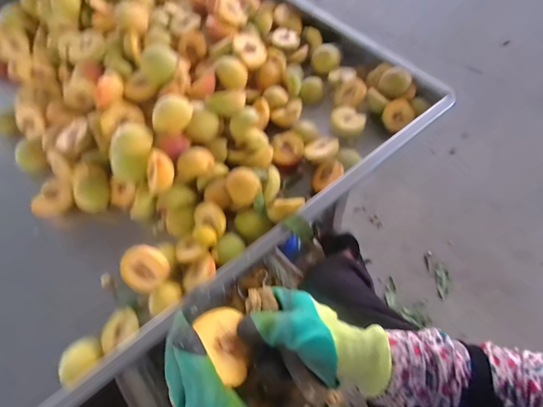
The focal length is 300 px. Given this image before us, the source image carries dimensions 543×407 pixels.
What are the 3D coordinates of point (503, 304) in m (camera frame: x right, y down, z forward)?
(0.613, 0.266, 0.777)

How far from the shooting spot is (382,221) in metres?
0.953

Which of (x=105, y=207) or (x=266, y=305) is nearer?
(x=266, y=305)

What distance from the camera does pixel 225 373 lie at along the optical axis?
0.287m

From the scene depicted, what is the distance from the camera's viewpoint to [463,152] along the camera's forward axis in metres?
1.131

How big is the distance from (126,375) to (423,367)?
0.489 m

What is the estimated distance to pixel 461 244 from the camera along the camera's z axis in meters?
1.101

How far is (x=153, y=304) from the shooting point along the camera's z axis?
44.4 centimetres

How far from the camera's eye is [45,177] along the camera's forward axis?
0.621 metres

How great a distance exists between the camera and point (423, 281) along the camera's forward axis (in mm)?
847

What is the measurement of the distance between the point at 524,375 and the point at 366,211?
71.1 cm

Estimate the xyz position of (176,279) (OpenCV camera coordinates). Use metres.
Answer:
(-0.142, 0.114, 0.465)

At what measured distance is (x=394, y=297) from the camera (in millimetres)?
826

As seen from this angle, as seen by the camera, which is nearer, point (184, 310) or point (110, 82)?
point (184, 310)

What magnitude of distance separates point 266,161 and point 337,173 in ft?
0.407

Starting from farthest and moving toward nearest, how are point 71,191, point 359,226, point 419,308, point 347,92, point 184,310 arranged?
1. point 359,226
2. point 419,308
3. point 347,92
4. point 71,191
5. point 184,310

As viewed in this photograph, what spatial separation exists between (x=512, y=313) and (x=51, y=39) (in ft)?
4.214

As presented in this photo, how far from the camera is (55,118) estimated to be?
23.30 inches

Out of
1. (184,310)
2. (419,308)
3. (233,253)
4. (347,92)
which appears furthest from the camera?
(419,308)

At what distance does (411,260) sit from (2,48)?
119.8 cm

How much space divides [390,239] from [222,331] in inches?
29.52

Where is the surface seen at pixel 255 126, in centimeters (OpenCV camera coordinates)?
(-2.8, -14.0, 55.1)
